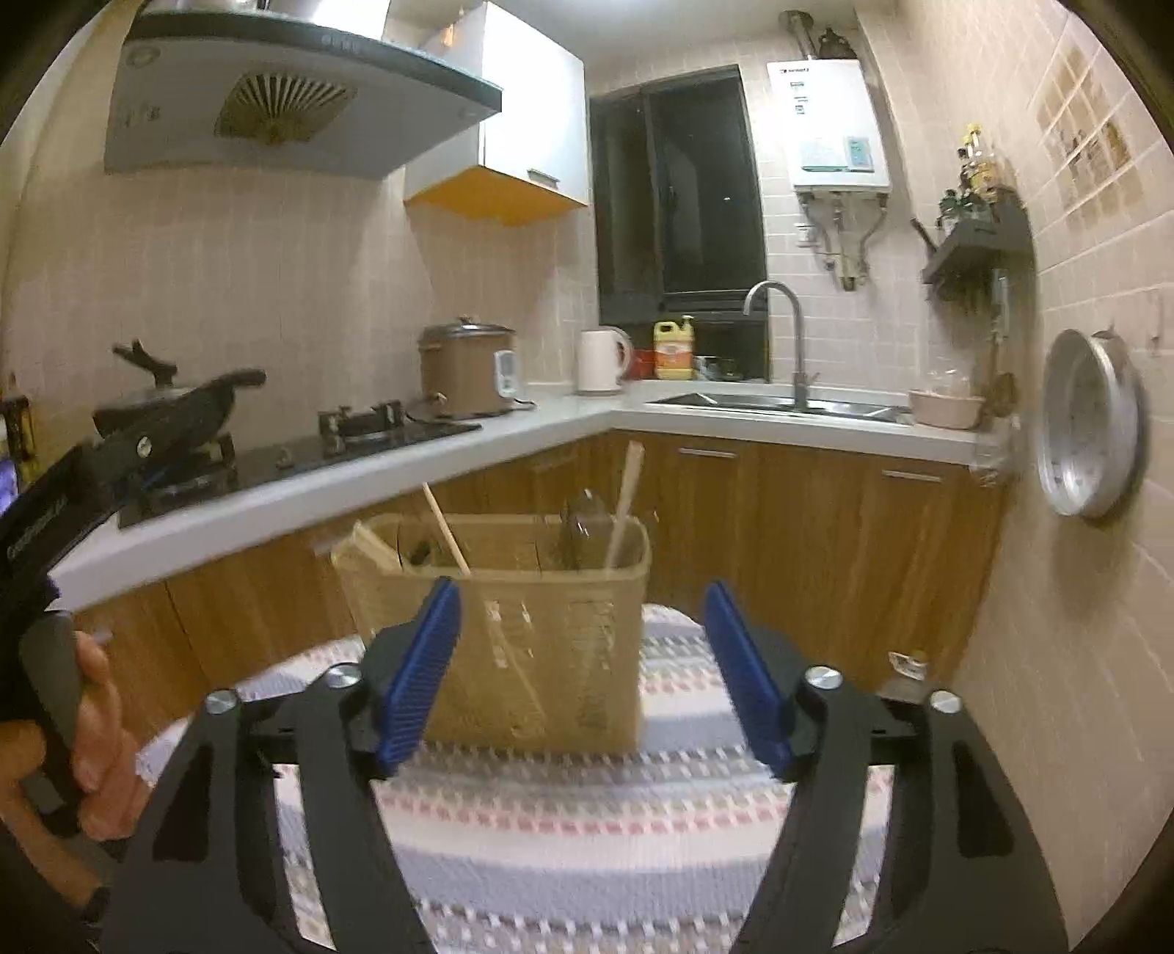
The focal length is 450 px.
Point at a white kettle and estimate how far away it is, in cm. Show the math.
Location: (604, 360)
Endpoints: (576, 360), (632, 361)
Span in pixels = sqrt((632 - 576)**2 + (361 - 360)**2) = 56 px
Actual span ~ 19.6 cm
Depth = focal length * actual span / span in pixels = 450 * 19.6 / 56 = 157.5 cm
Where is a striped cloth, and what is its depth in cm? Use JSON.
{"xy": [588, 823], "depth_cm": 20.9}
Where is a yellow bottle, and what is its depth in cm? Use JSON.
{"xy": [673, 351], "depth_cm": 162.6}
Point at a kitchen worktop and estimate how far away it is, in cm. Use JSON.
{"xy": [309, 500], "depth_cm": 52.5}
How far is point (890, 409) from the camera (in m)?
1.12
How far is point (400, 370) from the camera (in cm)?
124.3
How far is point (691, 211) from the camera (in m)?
1.47
